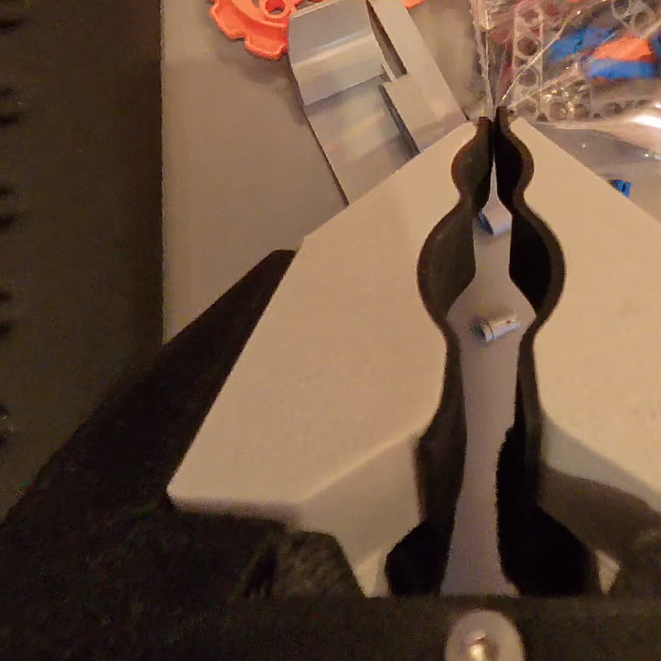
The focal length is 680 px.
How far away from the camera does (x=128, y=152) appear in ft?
0.542

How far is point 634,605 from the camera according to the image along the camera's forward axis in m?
0.054

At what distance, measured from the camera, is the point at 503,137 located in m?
0.116

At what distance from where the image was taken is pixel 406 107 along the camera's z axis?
0.161m

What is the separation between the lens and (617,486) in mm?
66

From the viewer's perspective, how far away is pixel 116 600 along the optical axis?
0.067 m

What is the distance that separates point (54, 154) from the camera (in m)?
0.159

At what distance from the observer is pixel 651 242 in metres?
0.088
